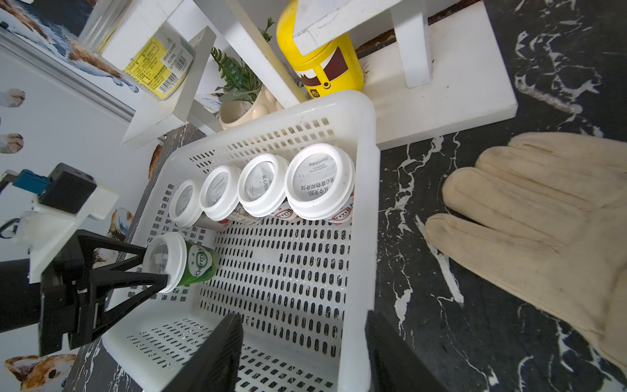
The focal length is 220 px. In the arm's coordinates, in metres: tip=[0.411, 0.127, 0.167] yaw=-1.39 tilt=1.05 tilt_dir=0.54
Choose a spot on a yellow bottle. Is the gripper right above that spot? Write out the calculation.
Yellow bottle: at (329, 71)
Where the gripper would land: (346, 324)
Offset right in the picture ≈ -0.005 m
Offset up in the picture ≈ 0.245 m
Picture right, in the arm's axes = (cos(yaw), sin(yaw)) = (cos(-1.39), sin(-1.39)) = (0.180, -0.984)
Picture up, in the arm's axes = (-sin(yaw), cos(yaw)) = (0.984, 0.180)
Move = offset right × picture right + offset up × picture up = -0.005 × (0.180, -0.984) + 0.245 × (0.984, 0.180) = (0.240, 0.049) m
New position = tip + move = (0.411, 0.127) + (0.240, 0.049) = (0.651, 0.176) m
Distance to move = √(0.240² + 0.049²) = 0.245 m
Lined up (within 0.02 m)? 0.245 ≥ 0.02, so no
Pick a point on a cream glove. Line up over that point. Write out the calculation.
Cream glove: at (543, 191)
Where the gripper would land: (346, 324)
Offset right in the picture ≈ 0.138 m
Offset up in the picture ≈ 0.090 m
Picture right, in the arm's axes = (cos(yaw), sin(yaw)) = (cos(-1.39), sin(-1.39)) = (0.180, -0.984)
Picture up, in the arm's axes = (-sin(yaw), cos(yaw)) = (0.984, 0.180)
Move = offset right × picture right + offset up × picture up = 0.138 × (0.180, -0.984) + 0.090 × (0.984, 0.180) = (0.113, -0.120) m
New position = tip + move = (0.411, 0.127) + (0.113, -0.120) = (0.524, 0.007) m
Distance to move = √(0.113² + (-0.120)²) = 0.165 m
Already lined up (within 0.02 m)? 0.165 ≥ 0.02, so no
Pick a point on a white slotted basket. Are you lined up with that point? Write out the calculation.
White slotted basket: at (281, 278)
Where the gripper would land: (346, 324)
Offset right in the picture ≈ -0.123 m
Offset up in the picture ≈ 0.048 m
Picture right, in the arm's axes = (cos(yaw), sin(yaw)) = (cos(-1.39), sin(-1.39)) = (0.180, -0.984)
Picture up, in the arm's axes = (-sin(yaw), cos(yaw)) = (0.984, 0.180)
Move = offset right × picture right + offset up × picture up = -0.123 × (0.180, -0.984) + 0.048 × (0.984, 0.180) = (0.025, 0.130) m
New position = tip + move = (0.411, 0.127) + (0.025, 0.130) = (0.436, 0.257) m
Distance to move = √(0.025² + 0.130²) = 0.132 m
Lined up (within 0.02 m)? 0.132 ≥ 0.02, so no
